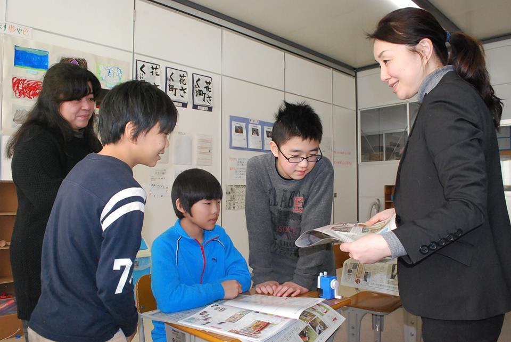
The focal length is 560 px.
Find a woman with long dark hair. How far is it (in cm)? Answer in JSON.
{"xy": [47, 167], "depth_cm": 235.9}
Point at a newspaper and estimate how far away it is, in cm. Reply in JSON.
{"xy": [259, 320], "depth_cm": 195.9}
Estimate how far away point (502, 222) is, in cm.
169.5
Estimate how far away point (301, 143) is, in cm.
254.8
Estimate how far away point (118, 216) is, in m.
1.720
